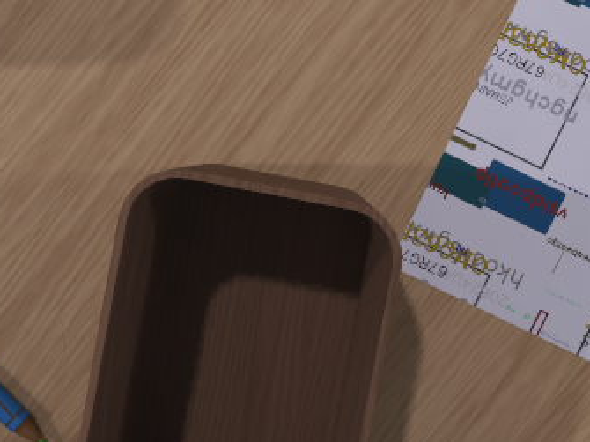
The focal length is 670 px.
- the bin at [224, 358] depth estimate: 32.6 cm.
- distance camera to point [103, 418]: 26.2 cm.
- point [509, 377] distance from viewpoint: 32.7 cm.
